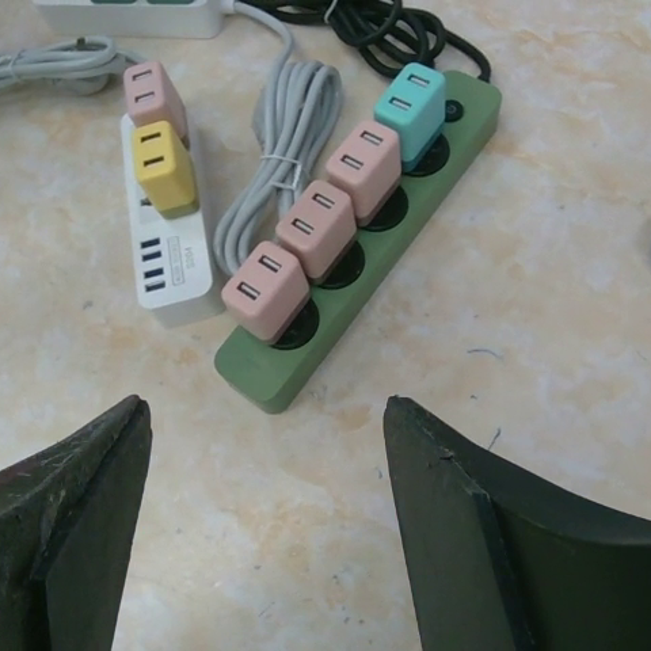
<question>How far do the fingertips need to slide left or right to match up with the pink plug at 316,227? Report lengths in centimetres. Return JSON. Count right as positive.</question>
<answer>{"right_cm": 2.0}</answer>
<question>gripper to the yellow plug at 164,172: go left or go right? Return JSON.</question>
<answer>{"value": "left"}</answer>
